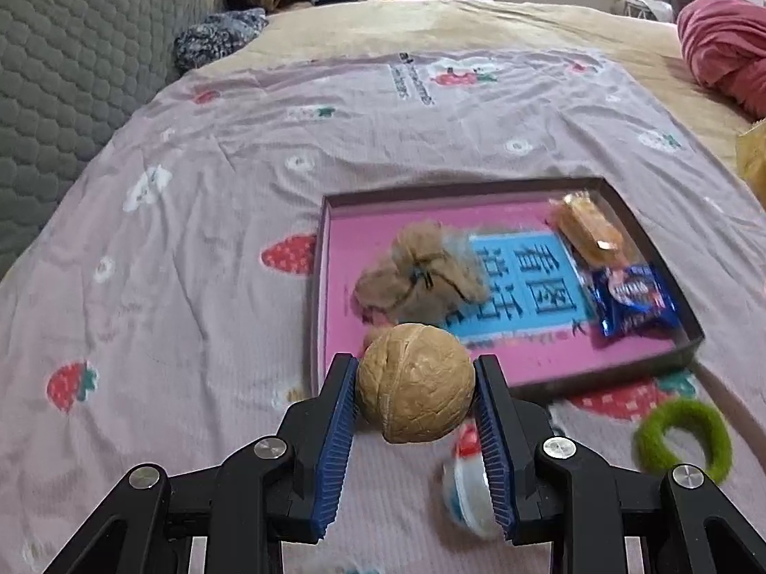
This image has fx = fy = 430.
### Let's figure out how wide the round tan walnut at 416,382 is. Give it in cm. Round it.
About 3 cm.

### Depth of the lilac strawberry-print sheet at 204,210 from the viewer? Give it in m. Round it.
Looks like 0.45 m.

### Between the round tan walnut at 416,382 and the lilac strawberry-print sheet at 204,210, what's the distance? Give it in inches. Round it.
17 in or so.

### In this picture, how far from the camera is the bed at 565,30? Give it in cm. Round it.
About 108 cm.

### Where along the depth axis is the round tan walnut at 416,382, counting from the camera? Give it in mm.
102 mm.

